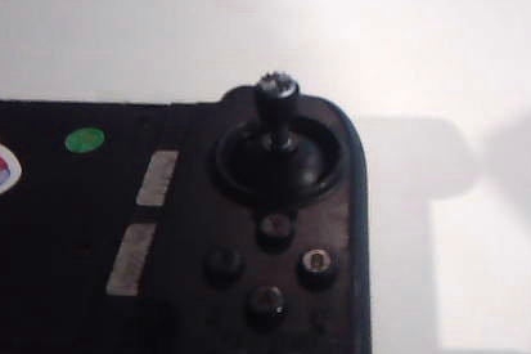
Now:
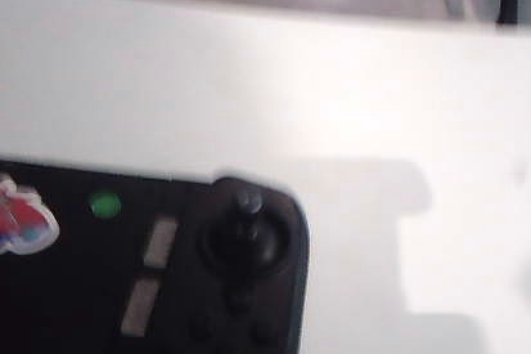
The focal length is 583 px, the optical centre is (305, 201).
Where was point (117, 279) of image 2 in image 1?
[101, 227]
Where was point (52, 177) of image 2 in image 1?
[14, 113]
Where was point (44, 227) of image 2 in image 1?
[1, 169]
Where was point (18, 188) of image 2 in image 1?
out of view
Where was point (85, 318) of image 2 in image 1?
[57, 280]
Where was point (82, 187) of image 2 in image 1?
[54, 122]
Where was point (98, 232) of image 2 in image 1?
[73, 170]
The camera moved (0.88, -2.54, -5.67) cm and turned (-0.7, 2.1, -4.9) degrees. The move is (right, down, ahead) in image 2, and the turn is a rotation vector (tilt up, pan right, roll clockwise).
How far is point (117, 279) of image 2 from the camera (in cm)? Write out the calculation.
Same point in image 1: (101, 227)
Lens distortion: small
Without the rotation = (101, 227) rotated by (0.7, -2.1, 4.9) degrees = (76, 202)
Disparity in y = 202 - 279 = -77 px
Pixels from centre = 202 - 201 = 1 px
Depth = (focal length · move down - pixels from centre · move ahead) / disparity = (583 · (-2.54) - 1 · (-5.67)) / (-77) = (-1480.82 - (-5.67)) / (-77) = -1475.15 / (-77) = 19.2 cm
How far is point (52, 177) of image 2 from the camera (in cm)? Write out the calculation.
Same point in image 1: (14, 113)
Lens distortion: small
Without the rotation = (14, 113) rotated by (0.7, -2.1, 4.9) degrees = (-5, 78)
Disparity in y = 78 - 177 = -99 px
Pixels from centre = 78 - 201 = -123 px
Depth = (focal length · move down - pixels from centre · move ahead) / disparity = (583 · (-2.54) - (-123) · (-5.67)) / (-99) = (-1480.82 - 697.41) / (-99) = -2178.23 / (-99) = 22.0 cm
